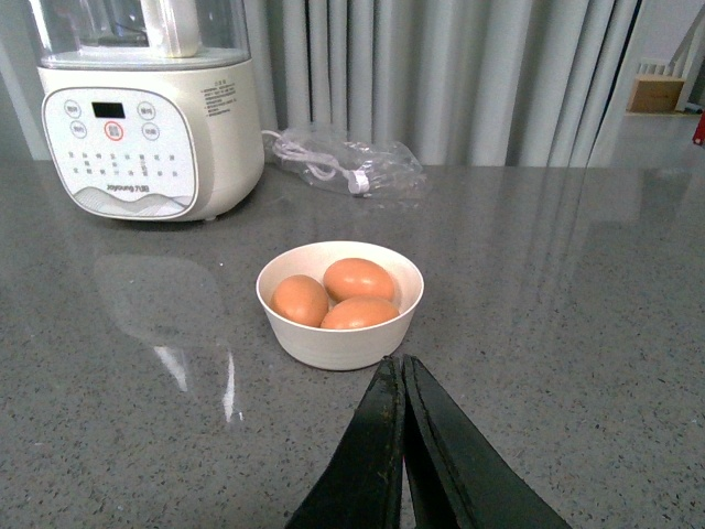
longest dimension the egg seen at column 360, row 311
Measure in cm. Number only.
4.9
How far from the white bowl seen at column 334, row 349 is the egg seen at column 360, row 311? Measure in cm. Number only.
3.0
